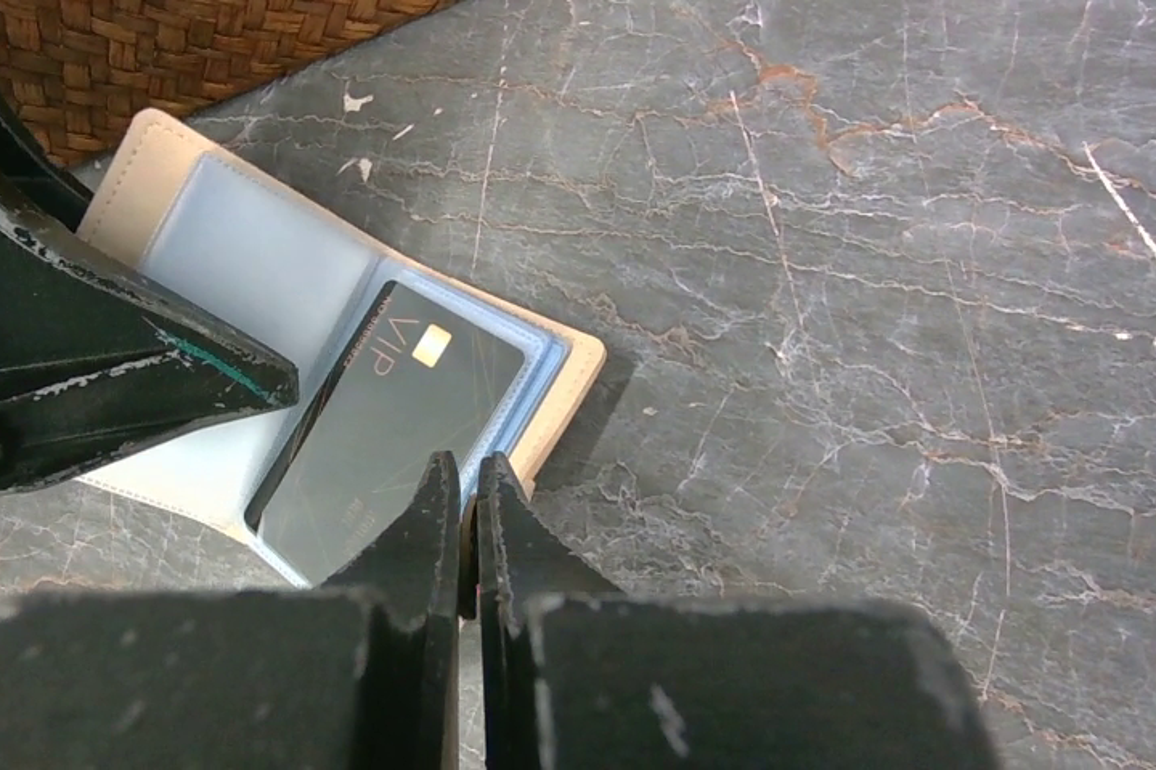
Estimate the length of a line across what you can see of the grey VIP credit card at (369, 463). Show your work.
Real span ≈ 8.5 cm
Opposite edges: (300, 575), (460, 316)
Span in the image = sqrt((460 - 300)^2 + (575 - 316)^2) = 304 px
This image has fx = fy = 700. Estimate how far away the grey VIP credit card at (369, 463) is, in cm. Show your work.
Distance = focal length * real span / span in the image = 700 * 8.5 / 304 = 19.6 cm
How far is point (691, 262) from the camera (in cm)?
19.8
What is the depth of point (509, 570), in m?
0.084
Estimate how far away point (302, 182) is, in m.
0.236
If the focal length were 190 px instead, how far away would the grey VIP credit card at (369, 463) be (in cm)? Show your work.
Distance = focal length * real span / span in the image = 190 * 8.5 / 304 = 5.3 cm
